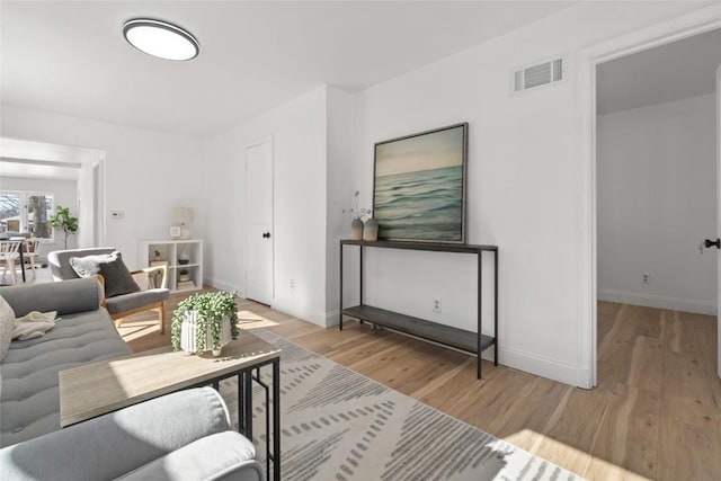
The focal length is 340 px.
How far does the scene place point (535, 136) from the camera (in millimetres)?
2354

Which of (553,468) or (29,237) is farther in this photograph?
(29,237)

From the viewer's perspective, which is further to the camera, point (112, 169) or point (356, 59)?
point (112, 169)

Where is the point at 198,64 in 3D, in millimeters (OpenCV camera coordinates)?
(-1427, -1552, 2959)

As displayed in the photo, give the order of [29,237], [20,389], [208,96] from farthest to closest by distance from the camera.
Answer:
[29,237]
[208,96]
[20,389]

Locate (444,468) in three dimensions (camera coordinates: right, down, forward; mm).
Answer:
(374, 1013, 1492)

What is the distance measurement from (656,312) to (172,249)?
253 inches

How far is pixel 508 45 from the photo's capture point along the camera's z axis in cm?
248

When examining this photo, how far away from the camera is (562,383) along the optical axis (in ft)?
7.31

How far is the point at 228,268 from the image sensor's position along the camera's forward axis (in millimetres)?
5098

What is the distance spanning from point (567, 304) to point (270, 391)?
203 centimetres

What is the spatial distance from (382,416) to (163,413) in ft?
4.67

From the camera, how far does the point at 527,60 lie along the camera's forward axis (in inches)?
93.9

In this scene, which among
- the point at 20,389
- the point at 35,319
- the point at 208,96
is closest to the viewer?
the point at 20,389

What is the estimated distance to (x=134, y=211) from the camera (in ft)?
16.2

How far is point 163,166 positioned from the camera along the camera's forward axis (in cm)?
520

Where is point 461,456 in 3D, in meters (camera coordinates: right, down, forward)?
(0.47, 1.01, 1.56)

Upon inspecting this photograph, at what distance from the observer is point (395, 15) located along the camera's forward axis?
2.27m

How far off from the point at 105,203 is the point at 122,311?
279cm

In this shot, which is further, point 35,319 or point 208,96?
point 208,96

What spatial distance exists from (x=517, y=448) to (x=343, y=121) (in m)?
3.09

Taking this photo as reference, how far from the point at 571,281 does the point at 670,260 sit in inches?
115

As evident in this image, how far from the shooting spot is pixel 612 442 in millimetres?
1642
